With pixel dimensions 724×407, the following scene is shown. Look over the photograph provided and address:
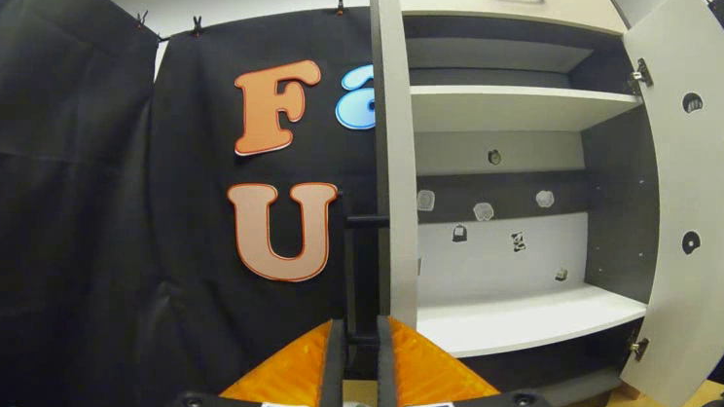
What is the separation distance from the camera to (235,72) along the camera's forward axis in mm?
287

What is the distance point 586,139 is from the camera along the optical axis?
0.228m

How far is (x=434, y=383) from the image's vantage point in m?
0.083

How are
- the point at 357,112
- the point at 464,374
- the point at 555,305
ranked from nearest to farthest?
the point at 464,374 → the point at 555,305 → the point at 357,112

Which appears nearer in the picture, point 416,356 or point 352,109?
point 416,356

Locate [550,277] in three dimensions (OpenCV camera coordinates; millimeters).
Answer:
(168, 79, 237)

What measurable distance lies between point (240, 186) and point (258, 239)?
60 mm

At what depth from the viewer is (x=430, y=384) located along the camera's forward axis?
0.082 metres

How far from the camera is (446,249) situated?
248 mm

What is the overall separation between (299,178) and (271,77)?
0.123 metres

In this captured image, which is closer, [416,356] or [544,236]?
[416,356]

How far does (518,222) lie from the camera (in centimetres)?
23.7

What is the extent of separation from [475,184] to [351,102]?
13.8 cm

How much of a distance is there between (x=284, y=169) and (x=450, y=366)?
0.238 m

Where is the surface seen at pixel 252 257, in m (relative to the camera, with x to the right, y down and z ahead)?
(-0.106, 0.062, 0.288)

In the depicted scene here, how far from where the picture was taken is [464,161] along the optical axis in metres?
0.243

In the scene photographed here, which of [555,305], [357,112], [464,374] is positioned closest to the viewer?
[464,374]

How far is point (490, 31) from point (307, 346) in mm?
231

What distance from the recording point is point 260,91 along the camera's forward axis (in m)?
0.283

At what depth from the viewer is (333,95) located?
0.904 ft

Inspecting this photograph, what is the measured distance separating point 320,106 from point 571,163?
24.3 cm

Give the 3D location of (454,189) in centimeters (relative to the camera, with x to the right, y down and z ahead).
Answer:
(7.5, -1.2, 24.4)

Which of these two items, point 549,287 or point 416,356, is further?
point 549,287
